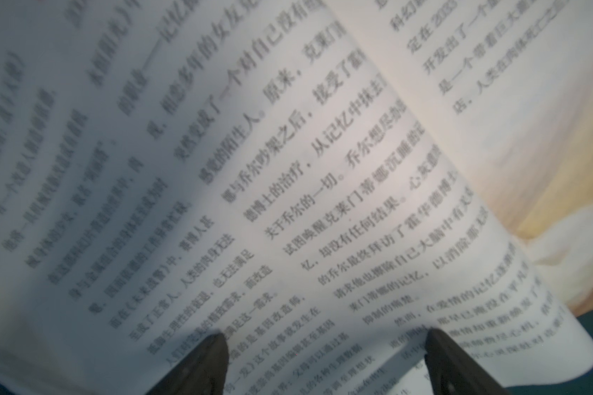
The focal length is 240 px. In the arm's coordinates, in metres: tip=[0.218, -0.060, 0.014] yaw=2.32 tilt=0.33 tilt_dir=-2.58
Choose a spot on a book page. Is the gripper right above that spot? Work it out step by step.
Book page: at (229, 188)
Going straight down, the gripper lands at: (328, 324)
Error right in the picture ≈ -0.031 m
Error up in the picture ≈ 0.053 m
Picture right, in the arm's axes = (cos(yaw), sin(yaw)) = (cos(2.32), sin(2.32)) = (-0.681, 0.732)
Picture up, in the arm's axes = (-sin(yaw), cos(yaw)) = (-0.732, -0.681)
Move = error right × picture right + error up × picture up = -0.031 × (-0.681, 0.732) + 0.053 × (-0.732, -0.681) = (-0.018, -0.059) m
Target = tip + move = (0.218, -0.060) + (-0.018, -0.059) = (0.200, -0.119) m
Length of the move = √((-0.018)² + (-0.059)²) = 0.062 m
Lined up (within 0.02 m)? 0.062 ≥ 0.02, so no
